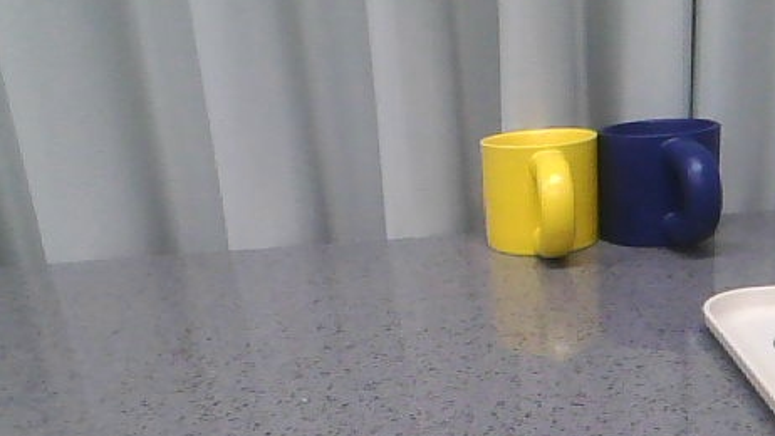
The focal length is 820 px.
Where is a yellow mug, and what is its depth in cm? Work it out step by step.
Location: (539, 171)
Opposite edges: (483, 192), (596, 192)
Apparent size = 596 - 483 = 113 px
Real size: about 8.5 cm
Distance = focal length * real size / apparent size = 820 * 8.5 / 113 = 61.7 cm
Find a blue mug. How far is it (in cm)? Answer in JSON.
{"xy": [661, 188], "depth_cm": 59.2}
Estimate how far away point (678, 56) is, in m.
0.645
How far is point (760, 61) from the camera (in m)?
0.656
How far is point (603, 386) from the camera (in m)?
0.389
